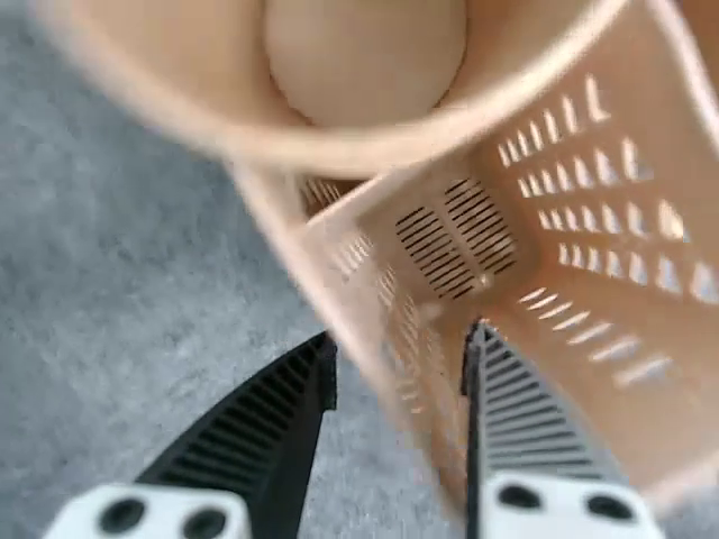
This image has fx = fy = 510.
depth of the surface at (164,209) (cm) = 24.6
the surface at (164,209)–the surface at (256,396) distance (cm) = 16.7
lens-to-surface at (208,271) distance (cm) = 24.7
Euclidean distance the surface at (593,522) to the surface at (276,448) (cm) = 5.3
depth reading for the surface at (256,396) (cm) = 10.6
estimated depth of the surface at (593,522) (cm) = 7.1
estimated depth of the surface at (330,446) (cm) = 25.1
